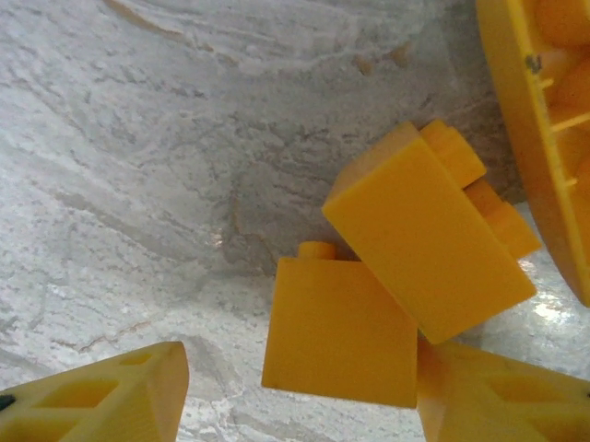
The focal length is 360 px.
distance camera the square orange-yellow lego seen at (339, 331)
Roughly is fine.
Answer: 76 millimeters
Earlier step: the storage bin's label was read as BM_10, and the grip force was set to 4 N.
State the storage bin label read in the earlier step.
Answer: BM_10
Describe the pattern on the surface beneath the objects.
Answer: It is grey with a streaky, marble-like pattern and a few brownish marks.
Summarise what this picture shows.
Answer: Two orange-yellow toy bricks lie touching on a grey streaked surface, with gripper fingers at the bottom corners and part of another yellow object at the upper right.
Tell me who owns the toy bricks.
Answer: Can't tell from the photo.
